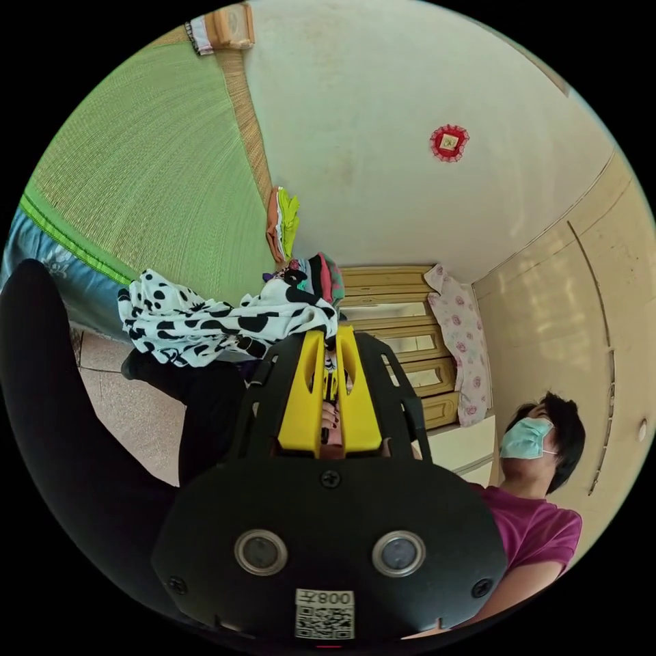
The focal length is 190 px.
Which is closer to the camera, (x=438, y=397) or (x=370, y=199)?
(x=370, y=199)

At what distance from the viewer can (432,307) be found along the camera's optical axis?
221.0 cm

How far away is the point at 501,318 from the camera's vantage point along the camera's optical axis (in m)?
2.401

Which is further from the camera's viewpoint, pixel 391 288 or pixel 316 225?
pixel 391 288

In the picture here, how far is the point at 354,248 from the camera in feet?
6.689

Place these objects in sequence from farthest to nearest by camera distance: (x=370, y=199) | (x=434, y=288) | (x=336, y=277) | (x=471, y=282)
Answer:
(x=471, y=282)
(x=434, y=288)
(x=336, y=277)
(x=370, y=199)

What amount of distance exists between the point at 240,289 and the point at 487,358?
374.5cm

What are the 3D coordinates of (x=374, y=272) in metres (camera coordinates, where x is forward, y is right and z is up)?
(2.343, 0.554, 0.792)

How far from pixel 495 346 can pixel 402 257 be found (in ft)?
7.463

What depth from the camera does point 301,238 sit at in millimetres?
1785

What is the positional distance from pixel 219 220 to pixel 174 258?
0.949ft

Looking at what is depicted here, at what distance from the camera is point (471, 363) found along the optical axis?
197.1 centimetres

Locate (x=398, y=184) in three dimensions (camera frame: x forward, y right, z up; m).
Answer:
(1.191, 0.527, 1.187)

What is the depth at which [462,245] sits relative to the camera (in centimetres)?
193.5

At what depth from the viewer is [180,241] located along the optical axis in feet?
1.121

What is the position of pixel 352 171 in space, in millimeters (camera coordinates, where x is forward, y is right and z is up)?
(1088, 156, 1180)

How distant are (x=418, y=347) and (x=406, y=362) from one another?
0.798 feet

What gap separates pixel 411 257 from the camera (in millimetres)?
2235

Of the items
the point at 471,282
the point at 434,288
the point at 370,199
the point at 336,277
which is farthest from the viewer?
the point at 471,282

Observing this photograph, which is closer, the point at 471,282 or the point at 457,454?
the point at 457,454

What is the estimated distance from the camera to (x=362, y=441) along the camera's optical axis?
2.46 inches

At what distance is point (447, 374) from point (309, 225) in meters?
2.266

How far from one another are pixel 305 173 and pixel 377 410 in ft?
5.141
